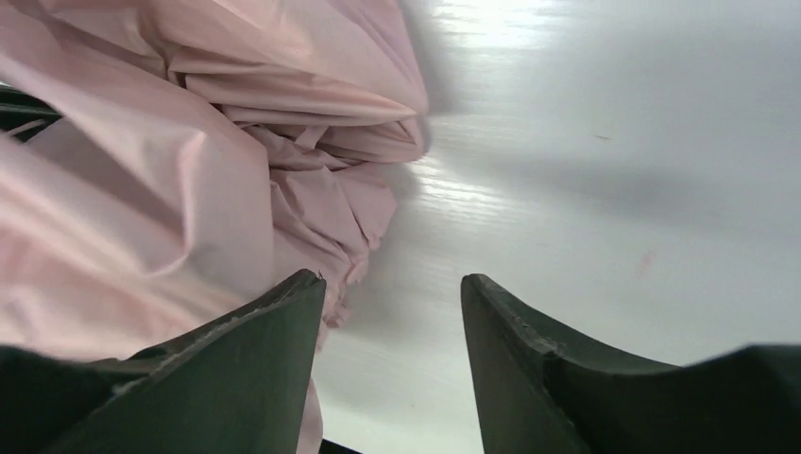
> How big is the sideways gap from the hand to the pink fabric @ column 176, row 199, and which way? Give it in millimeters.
left 66
